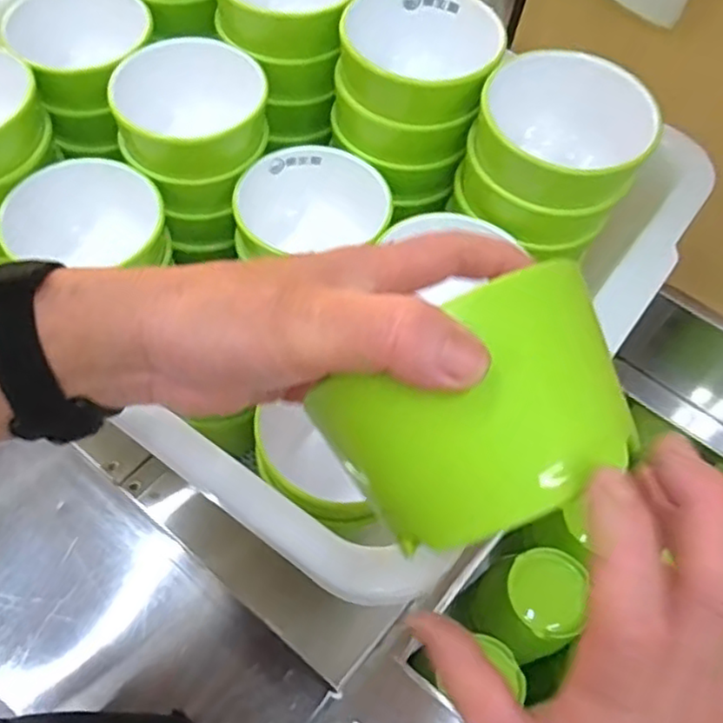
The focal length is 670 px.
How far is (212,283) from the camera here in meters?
0.215

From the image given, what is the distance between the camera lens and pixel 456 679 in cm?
24.2

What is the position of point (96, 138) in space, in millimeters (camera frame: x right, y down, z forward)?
(-215, -178, 534)

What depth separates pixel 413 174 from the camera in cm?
50.8

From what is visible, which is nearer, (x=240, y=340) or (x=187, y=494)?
(x=240, y=340)

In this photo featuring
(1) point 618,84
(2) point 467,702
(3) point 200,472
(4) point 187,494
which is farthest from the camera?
(4) point 187,494

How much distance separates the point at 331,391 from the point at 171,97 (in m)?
0.368

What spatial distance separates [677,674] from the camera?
0.204 metres

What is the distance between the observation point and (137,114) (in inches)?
19.50

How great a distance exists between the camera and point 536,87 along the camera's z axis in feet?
1.532

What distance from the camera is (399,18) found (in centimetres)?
51.1

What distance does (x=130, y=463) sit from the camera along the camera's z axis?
49.5 centimetres

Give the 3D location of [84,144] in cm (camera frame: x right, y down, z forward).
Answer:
(-22.3, -17.2, 52.9)

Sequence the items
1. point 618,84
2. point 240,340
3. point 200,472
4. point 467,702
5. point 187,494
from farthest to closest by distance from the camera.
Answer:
point 187,494 > point 618,84 > point 200,472 > point 467,702 > point 240,340

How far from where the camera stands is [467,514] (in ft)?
0.725

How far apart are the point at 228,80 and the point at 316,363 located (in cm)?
38.8

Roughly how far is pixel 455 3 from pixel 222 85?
17.7 cm

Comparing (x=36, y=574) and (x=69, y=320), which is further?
(x=36, y=574)

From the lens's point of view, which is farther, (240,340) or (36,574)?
(36,574)

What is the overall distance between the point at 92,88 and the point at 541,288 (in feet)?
1.391

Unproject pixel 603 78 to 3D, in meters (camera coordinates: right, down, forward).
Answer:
(0.149, -0.176, 0.455)

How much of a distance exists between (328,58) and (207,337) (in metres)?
0.375

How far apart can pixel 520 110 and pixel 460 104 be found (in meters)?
0.041
